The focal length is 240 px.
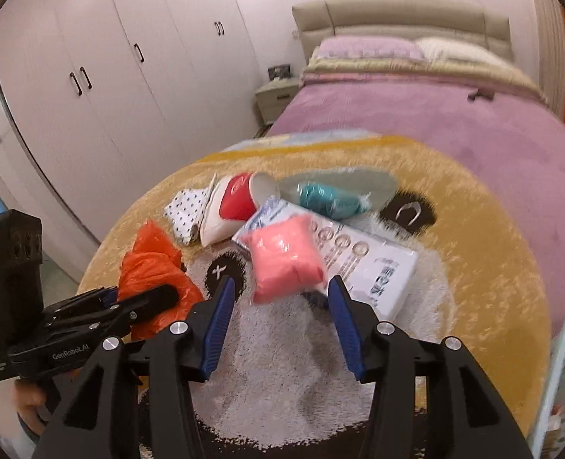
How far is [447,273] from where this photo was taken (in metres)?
0.153

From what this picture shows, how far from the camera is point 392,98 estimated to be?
0.890m

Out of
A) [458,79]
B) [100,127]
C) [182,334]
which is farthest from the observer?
[458,79]

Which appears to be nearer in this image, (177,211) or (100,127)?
(177,211)

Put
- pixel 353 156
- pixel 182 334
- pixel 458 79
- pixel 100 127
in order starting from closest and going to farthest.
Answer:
pixel 182 334, pixel 353 156, pixel 100 127, pixel 458 79

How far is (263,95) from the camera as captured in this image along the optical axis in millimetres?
1871

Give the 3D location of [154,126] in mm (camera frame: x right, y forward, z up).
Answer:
(-698, 1073, 557)

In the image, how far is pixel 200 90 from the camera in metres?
1.347

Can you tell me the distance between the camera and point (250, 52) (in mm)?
1809

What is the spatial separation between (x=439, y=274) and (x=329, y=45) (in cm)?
169.0

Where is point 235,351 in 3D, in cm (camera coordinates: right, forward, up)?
(-3.7, 16.9, -9.6)

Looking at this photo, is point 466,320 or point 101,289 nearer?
point 466,320

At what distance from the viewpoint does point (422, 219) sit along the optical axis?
0.192 m

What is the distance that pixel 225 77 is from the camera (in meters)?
1.548

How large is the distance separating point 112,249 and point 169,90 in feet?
4.026

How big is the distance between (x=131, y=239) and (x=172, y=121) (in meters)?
1.168

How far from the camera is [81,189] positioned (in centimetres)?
73.9

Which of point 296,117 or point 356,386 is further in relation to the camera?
point 296,117

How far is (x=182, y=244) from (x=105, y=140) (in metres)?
0.979

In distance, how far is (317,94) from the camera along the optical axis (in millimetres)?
1114

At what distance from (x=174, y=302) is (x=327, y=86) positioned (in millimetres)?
1393

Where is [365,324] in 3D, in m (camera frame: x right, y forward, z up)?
(0.032, 0.083, -0.037)

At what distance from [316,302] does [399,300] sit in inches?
2.50
